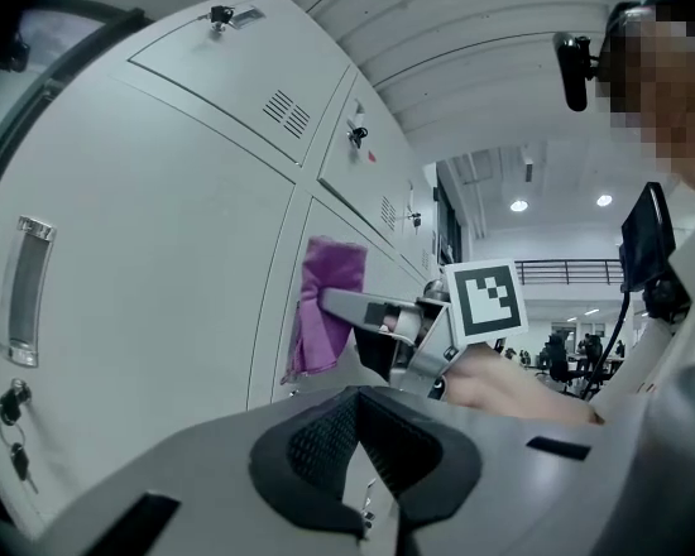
### quick check: pixel (406, 311) or pixel (283, 166) closer to cam?
pixel (406, 311)

### Estimate how far pixel (210, 202) lies from the cloth located at (321, 341) in the physical scene. I need it in cm.
17.9 cm

### Depth order question: does pixel (445, 181) come after the cloth located at (321, 341) going away from the camera? True or false?
true

